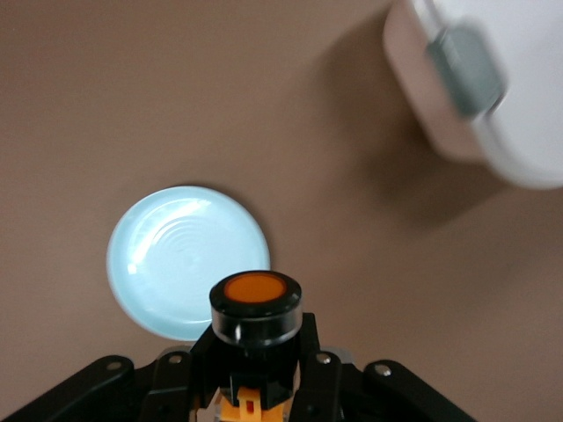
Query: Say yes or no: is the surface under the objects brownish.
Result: Yes, the surface is brownish.
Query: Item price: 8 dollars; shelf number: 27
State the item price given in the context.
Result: The item price is 8 dollars.
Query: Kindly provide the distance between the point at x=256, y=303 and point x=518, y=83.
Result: 25.7 centimeters
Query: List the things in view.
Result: A round pale blue dish, a white container with a grey clip, and a black gripper holding a black cylinder with an orange top are visible on a brown surface.
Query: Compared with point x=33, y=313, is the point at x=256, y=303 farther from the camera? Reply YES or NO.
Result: NO
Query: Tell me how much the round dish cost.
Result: Can't tell from the photo.
